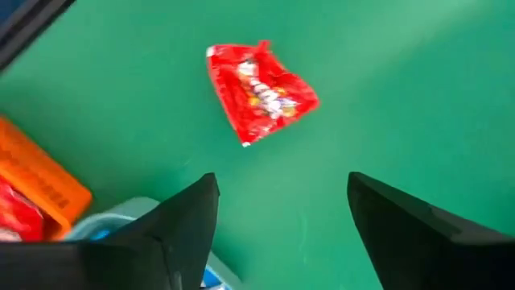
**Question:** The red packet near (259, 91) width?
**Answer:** Probably around 5.7 centimeters.

